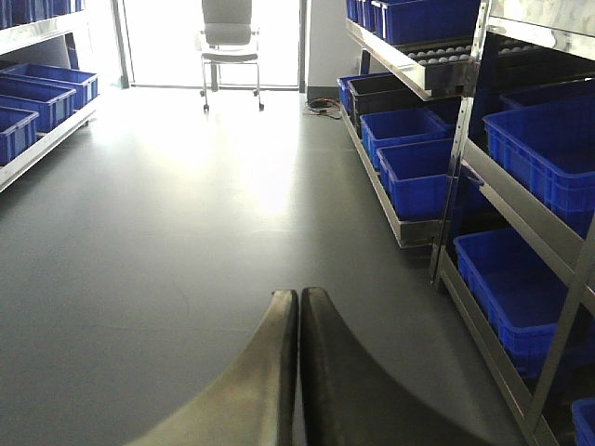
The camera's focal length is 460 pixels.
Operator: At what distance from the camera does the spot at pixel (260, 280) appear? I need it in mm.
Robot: 1738 mm.
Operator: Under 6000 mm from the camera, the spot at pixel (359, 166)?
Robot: Yes.
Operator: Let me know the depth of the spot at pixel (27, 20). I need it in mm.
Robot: 2310 mm.
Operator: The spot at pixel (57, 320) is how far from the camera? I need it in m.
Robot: 1.519 m.
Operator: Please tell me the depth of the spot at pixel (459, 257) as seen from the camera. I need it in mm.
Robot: 1423 mm.
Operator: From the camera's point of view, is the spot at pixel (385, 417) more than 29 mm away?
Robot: Yes.
